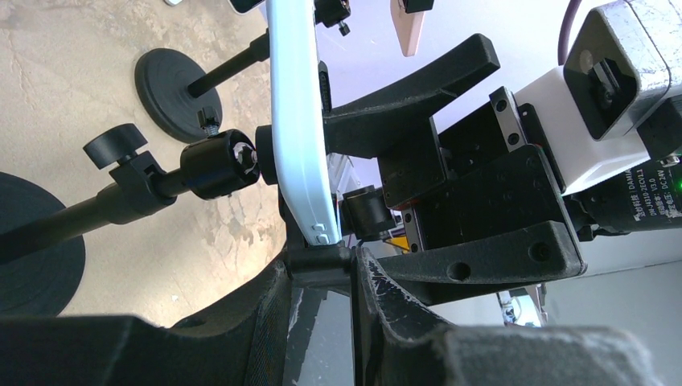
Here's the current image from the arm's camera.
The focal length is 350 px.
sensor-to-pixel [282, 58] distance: 9cm
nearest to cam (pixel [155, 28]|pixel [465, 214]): pixel [465, 214]
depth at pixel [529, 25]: 65cm
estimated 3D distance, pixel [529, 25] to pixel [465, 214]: 65cm
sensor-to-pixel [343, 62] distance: 75cm
